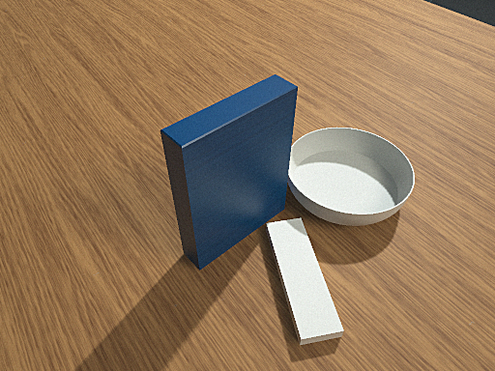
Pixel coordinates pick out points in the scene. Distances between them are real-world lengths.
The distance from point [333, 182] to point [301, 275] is 5 in.
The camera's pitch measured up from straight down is 44 degrees.
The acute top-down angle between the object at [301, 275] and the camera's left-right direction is 79 degrees.
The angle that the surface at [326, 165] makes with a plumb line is 90 degrees.
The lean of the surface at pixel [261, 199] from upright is 0 degrees.
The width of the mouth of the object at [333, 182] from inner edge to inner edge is 5 in.
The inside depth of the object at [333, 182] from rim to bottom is 1 in.
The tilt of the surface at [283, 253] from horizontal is 0 degrees.
